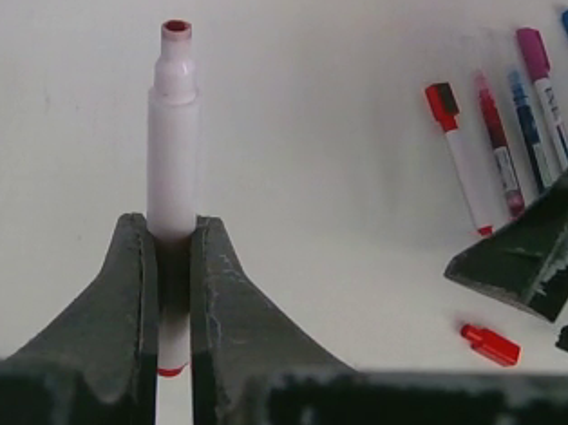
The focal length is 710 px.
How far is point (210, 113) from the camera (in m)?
0.439
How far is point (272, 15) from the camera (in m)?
0.474
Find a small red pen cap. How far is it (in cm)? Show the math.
Position in the image: (440, 98)
Edges: (436, 84), (451, 129)
Apparent size = sqrt((451 - 436)^2 + (129 - 84)^2) = 47 px
True size ≈ 3.1 cm
Distance = focal length * true size / apparent size = 710 * 3.1 / 47 = 46.8 cm
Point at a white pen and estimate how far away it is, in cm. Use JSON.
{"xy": [174, 98], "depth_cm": 10.8}
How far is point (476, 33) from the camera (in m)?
0.505
